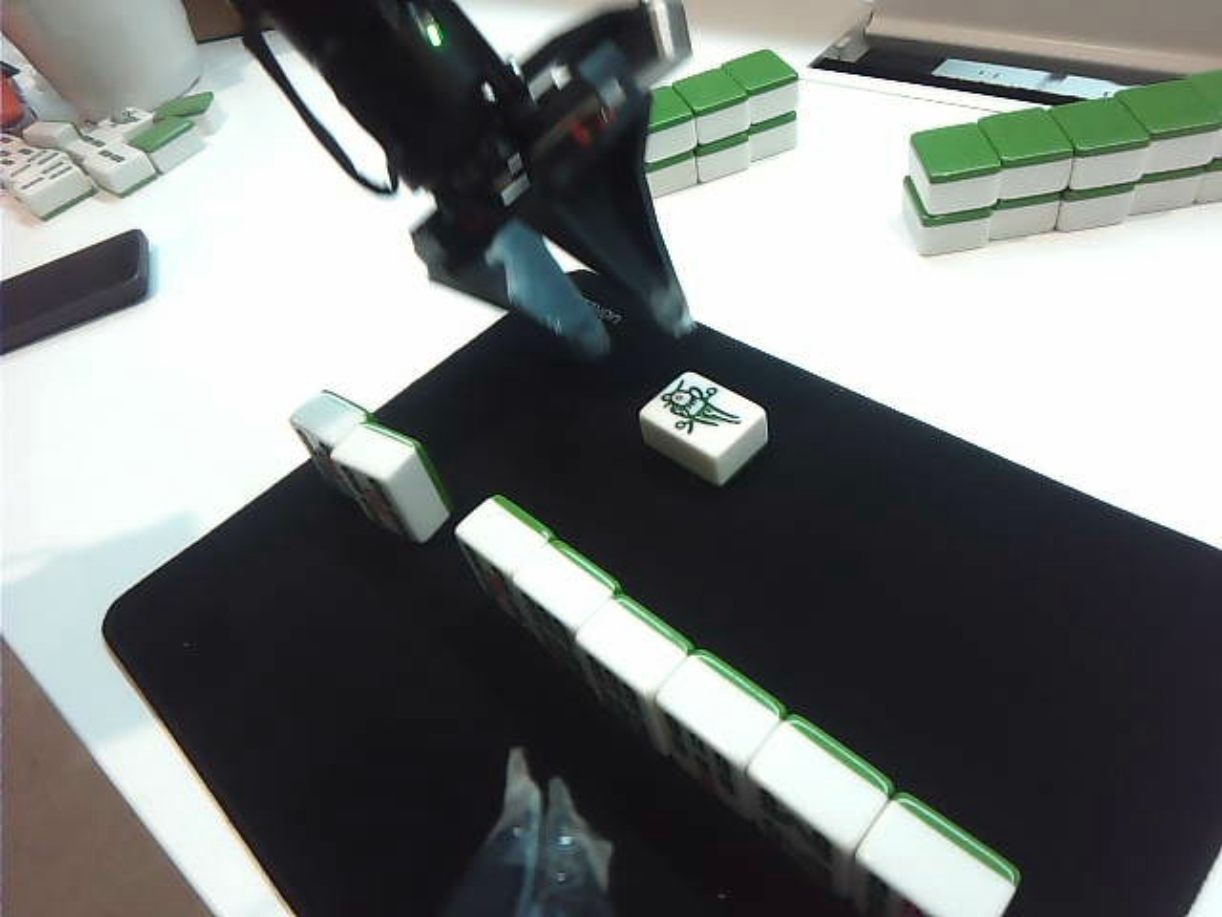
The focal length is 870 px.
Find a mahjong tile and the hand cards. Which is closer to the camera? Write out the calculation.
Mahjong tile: pixel (703, 425), depth ≈ 34.8 cm
Hand cards: pixel (661, 698), depth ≈ 24.8 cm
Compare the depths: 24.8 < 34.8
Closer to the camera: hand cards
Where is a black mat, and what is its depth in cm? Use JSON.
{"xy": [1068, 631], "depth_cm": 28.7}
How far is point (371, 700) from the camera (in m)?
0.316
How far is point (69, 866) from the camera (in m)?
1.082
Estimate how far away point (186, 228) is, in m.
0.599
